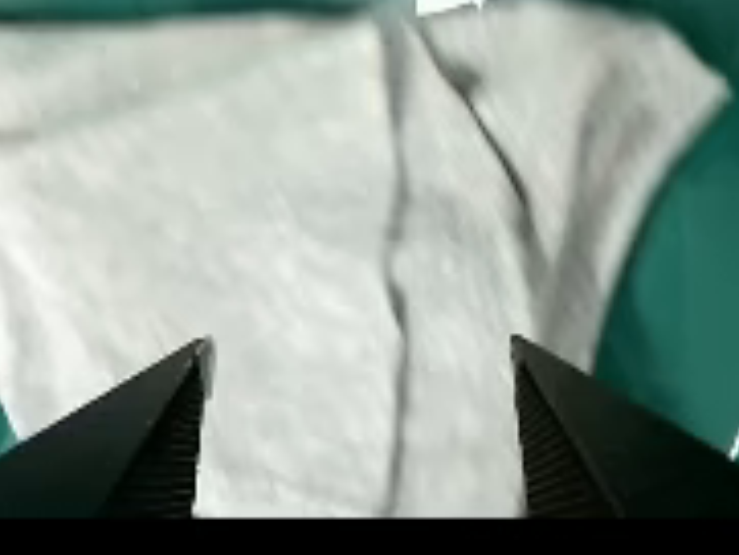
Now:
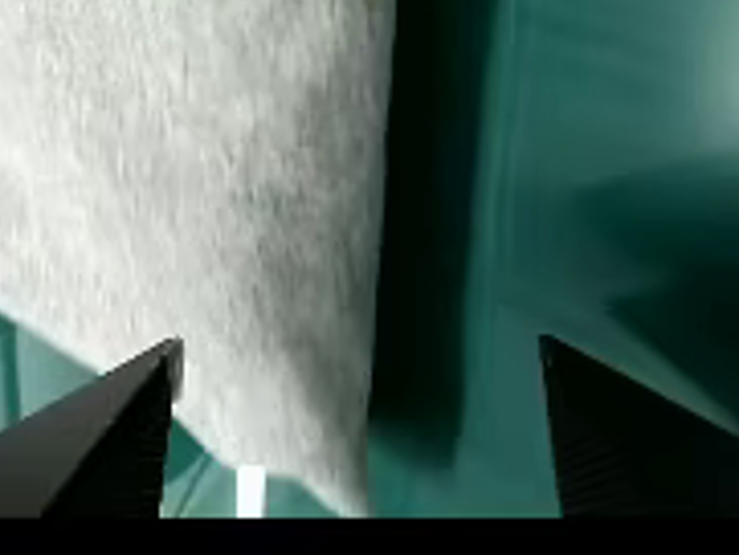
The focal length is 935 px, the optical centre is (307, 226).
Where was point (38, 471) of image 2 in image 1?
on the gripper
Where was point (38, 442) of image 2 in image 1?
on the gripper
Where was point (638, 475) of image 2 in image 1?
on the gripper
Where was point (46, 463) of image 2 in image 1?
on the gripper
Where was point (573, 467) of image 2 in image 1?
on the gripper
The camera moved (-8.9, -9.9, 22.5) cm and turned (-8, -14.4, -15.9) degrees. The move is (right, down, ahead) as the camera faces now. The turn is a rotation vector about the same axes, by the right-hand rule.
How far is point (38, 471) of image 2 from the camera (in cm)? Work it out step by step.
In image 1: it moves with the camera, so can't triangulate
Depth by eye ≈ 11.3 cm
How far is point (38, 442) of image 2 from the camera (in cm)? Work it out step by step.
In image 1: it moves with the camera, so can't triangulate
Depth by eye ≈ 12.1 cm
